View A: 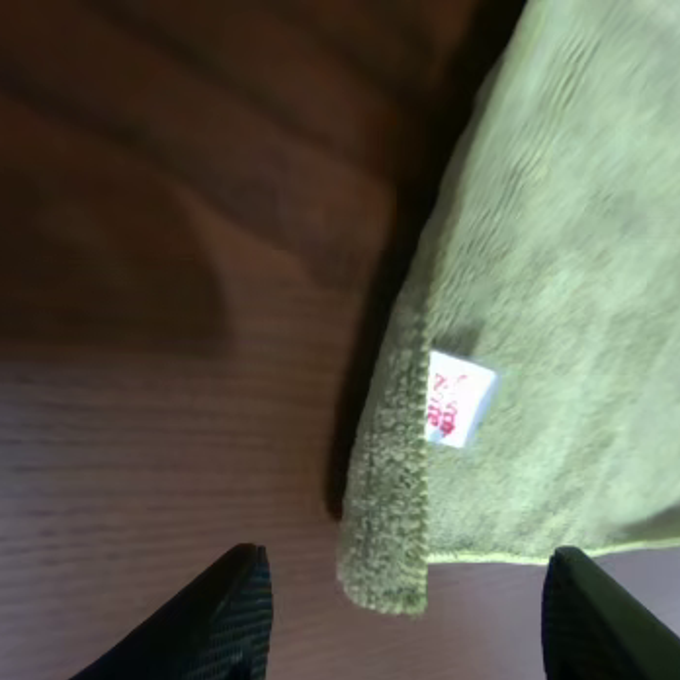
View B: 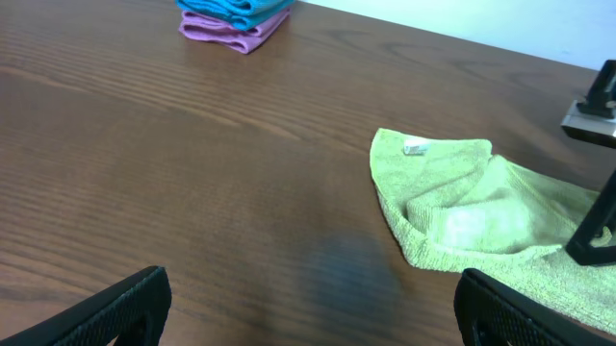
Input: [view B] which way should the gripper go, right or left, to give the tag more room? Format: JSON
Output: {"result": "left"}
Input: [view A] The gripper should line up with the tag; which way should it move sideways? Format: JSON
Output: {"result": "right"}
